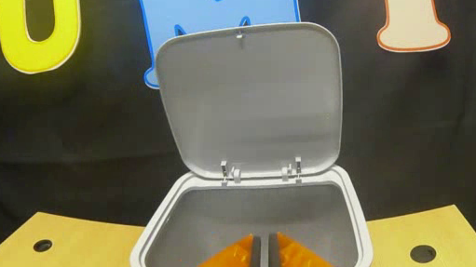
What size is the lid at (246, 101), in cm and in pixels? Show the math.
Real span ≈ 19.1 cm
Edge pixels: (164, 107), (341, 96)
Span in the image = sqrt((341 - 164)^2 + (107 - 96)^2) = 177 px
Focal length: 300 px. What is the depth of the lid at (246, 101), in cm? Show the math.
Distance from the camera = focal length * real span / span in the image = 300 * 19.1 / 177 = 32.4 cm
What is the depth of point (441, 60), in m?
0.551
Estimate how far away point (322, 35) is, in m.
0.281
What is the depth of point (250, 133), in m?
0.331
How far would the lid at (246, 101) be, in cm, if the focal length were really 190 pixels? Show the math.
Distance from the camera = focal length * real span / span in the image = 190 * 19.1 / 177 = 20.5 cm
